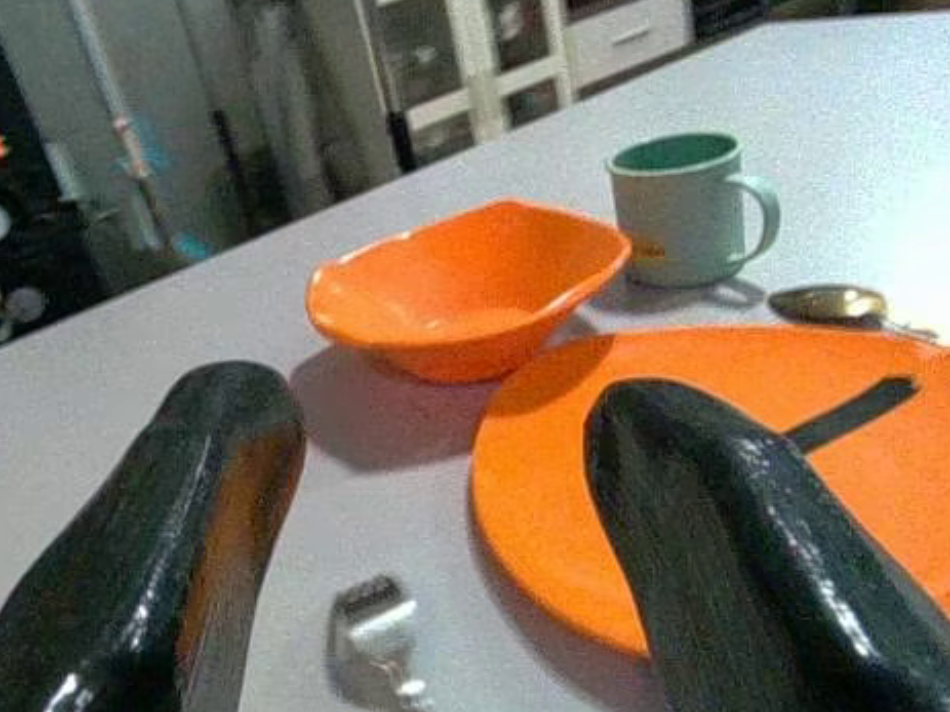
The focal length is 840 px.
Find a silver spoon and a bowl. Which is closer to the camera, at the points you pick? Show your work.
Silver spoon: pixel (836, 302), depth ≈ 46.0 cm
Bowl: pixel (462, 294), depth ≈ 56.4 cm
Depths: 46.0 < 56.4
Answer: silver spoon
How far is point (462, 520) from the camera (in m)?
0.377
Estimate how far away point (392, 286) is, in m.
0.564
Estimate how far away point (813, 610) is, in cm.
6.1
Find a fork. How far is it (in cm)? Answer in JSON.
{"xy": [372, 622], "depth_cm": 32.4}
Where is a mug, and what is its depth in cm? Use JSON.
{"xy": [678, 185], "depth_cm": 50.2}
